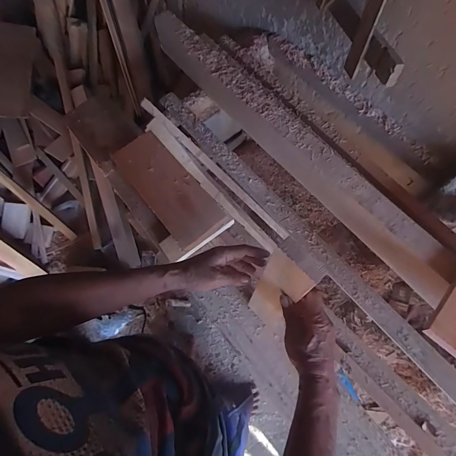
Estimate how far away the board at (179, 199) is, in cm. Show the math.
Opposite edges: (130, 142), (208, 236)
Physical size ≈ 30.9 cm
Size in pixels = √((208 - 130)² + (236 - 142)²) = 122 px
Focal length ≈ 320 px
Depth = focal length · physical size / size in pixels = 320 · 30.9 / 122 = 81.0 cm
